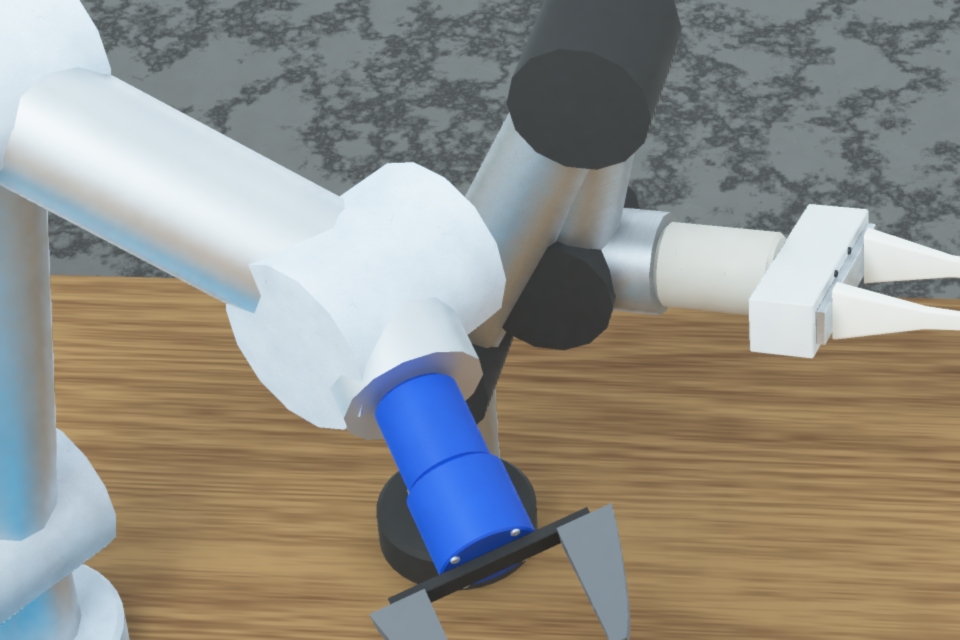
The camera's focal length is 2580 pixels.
**The spot at (x=779, y=408) and the spot at (x=383, y=403): distance?
A. 0.62 m B. 0.28 m C. 0.42 m**
A

**What's the length of the vector from the spot at (x=563, y=330) to the spot at (x=635, y=182)?
A. 1.43 m B. 2.02 m C. 1.01 m**
B

**Find which of the spot at (x=563, y=330) and the spot at (x=170, y=142) lies farther from the camera.
A. the spot at (x=170, y=142) B. the spot at (x=563, y=330)**
B

